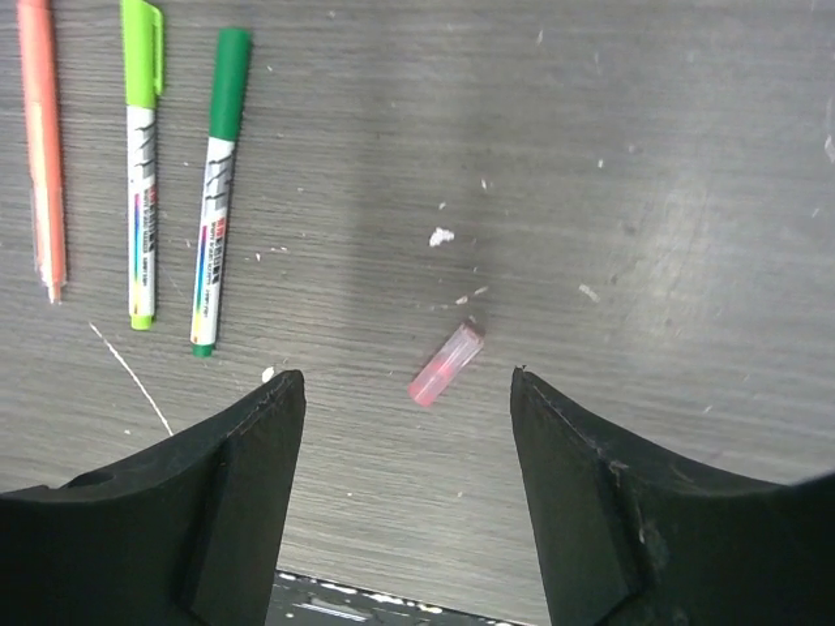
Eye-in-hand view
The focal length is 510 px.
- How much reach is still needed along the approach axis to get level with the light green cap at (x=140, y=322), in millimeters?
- 71 mm
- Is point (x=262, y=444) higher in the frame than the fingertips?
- no
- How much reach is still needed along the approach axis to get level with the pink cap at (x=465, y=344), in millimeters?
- 52 mm
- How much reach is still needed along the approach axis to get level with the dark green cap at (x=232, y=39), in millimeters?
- 128 mm
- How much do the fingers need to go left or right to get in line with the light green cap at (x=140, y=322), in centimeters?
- left by 12.6 cm
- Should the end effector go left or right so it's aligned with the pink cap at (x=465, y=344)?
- right
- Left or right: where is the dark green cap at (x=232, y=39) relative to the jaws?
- left
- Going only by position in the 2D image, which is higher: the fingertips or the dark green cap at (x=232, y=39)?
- the dark green cap at (x=232, y=39)
